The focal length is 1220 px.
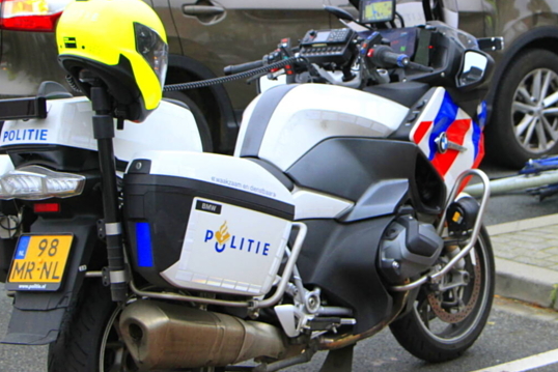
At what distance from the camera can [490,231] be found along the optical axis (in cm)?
665

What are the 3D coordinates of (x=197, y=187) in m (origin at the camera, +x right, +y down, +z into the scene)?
(-0.24, 0.00, 3.61)

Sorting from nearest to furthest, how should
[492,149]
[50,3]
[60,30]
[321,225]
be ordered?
[60,30] < [321,225] < [50,3] < [492,149]

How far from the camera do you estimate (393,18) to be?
15.4 feet

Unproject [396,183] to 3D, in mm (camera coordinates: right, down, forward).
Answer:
(426, -8, 4400)

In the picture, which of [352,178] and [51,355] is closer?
[51,355]

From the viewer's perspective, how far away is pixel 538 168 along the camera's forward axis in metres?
7.17

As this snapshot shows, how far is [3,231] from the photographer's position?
3.68m

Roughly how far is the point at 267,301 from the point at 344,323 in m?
0.43

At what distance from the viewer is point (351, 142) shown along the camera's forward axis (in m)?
4.32

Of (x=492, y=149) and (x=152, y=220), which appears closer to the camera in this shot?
(x=152, y=220)

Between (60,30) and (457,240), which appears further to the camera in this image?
(457,240)

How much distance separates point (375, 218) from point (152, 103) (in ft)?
3.50

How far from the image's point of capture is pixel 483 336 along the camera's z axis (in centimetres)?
528

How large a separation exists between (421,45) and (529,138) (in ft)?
12.9

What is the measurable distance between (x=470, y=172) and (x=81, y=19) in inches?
74.6

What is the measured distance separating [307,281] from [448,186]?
0.86 m

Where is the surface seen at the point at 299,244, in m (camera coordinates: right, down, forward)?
(0.07, 0.19, 3.97)

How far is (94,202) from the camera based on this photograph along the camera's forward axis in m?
3.59

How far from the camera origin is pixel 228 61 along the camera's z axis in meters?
7.02

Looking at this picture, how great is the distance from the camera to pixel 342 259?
13.7 ft

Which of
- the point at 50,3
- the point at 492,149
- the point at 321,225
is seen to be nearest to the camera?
the point at 321,225

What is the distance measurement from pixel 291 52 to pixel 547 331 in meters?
1.78
